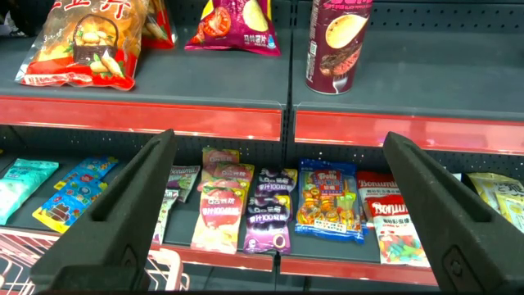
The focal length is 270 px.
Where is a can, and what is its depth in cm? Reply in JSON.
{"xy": [339, 15], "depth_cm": 29.4}
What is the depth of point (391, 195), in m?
0.69
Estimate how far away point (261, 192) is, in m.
0.72
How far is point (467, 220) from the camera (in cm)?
7.9
